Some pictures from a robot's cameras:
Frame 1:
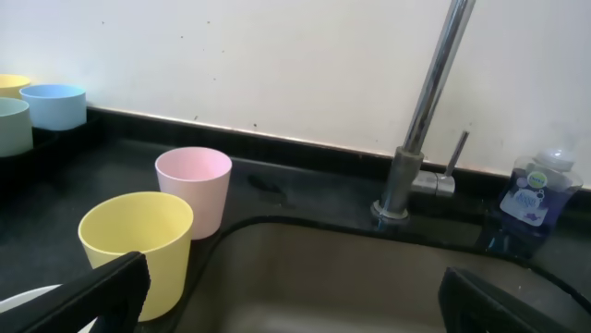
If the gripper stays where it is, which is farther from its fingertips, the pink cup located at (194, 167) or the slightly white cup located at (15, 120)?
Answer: the slightly white cup
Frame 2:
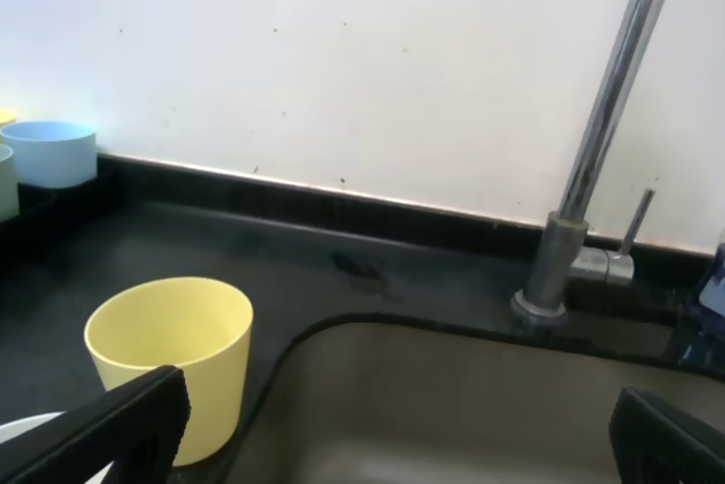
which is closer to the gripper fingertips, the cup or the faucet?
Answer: the cup
